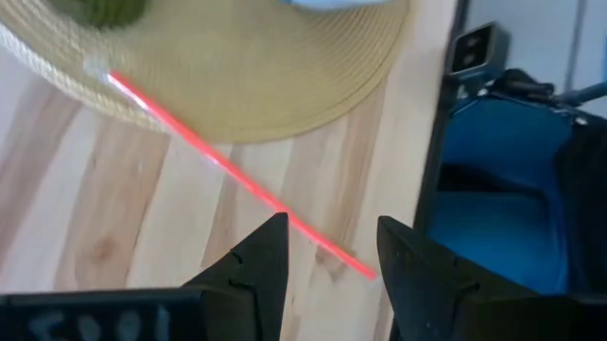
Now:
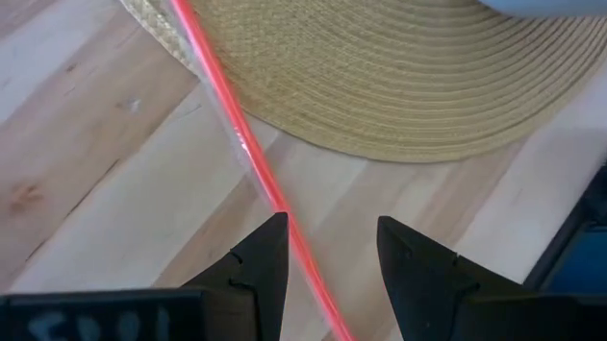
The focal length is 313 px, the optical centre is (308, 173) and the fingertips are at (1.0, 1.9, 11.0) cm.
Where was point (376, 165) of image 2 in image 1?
[299, 138]
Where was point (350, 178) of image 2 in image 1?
[287, 152]
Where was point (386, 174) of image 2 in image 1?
[307, 141]
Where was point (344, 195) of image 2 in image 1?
[288, 164]
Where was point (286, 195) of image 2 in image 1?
[254, 179]
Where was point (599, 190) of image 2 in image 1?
[448, 89]
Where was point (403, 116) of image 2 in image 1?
[301, 101]
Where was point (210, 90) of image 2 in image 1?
[180, 139]
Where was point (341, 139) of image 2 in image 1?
[269, 132]
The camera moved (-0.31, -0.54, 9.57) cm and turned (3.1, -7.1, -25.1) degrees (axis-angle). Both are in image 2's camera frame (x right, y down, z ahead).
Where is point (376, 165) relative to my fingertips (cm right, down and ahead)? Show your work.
In image 1: (299, 138)
Lens distortion: small
With the camera's turn undone = (299, 138) rotated by (-3.1, 7.1, 25.1) degrees = (349, 162)
Parallax in x = 349 - 376 = -27 px
Pixels from centre = 349 - 308 = 41 px
Depth = (focal length × move right - pixels from centre × move ahead) / parallax = (313 × (-0.31) - 41 × 9.57) / (-27) = (-97.03 - 392.37) / (-27) = -489.4 / (-27) = 18.1 cm
Right of the camera = (x - centre x) × depth / focal length = (376 - 308) × 18.1 / 313 = 3.9 cm
Down from the camera = (y - centre y) × depth / focal length = (165 - 173) × 18.1 / 313 = -0.5 cm
From the fingertips = (right, down, depth) - fingertips = (3.9, -0.5, 18.1) - (1.0, 1.9, 11.0) = (2.9, -2.4, 7.1) cm
Between the fingers? no
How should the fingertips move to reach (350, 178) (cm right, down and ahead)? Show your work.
In image 1: (287, 152)
Lens distortion: small
With the camera's turn undone = (287, 152) rotated by (-3.1, 7.1, 25.1) degrees = (332, 170)
Parallax in x = 332 - 350 = -18 px
Pixels from centre = 332 - 308 = 24 px
Depth = (focal length × move right - pixels from centre × move ahead) / parallax = (313 × (-0.31) - 24 × 9.57) / (-18) = (-97.03 - 229.68) / (-18) = -326.71 / (-18) = 18.2 cm
Right of the camera = (x - centre x) × depth / focal length = (350 - 308) × 18.2 / 313 = 2.4 cm
Down from the camera = (y - centre y) × depth / focal length = (178 - 173) × 18.2 / 313 = 0.3 cm
From the fingertips = (right, down, depth) - fingertips = (2.4, 0.3, 18.2) - (1.0, 1.9, 11.0) = (1.4, -1.6, 7.2) cm
Between the fingers? no
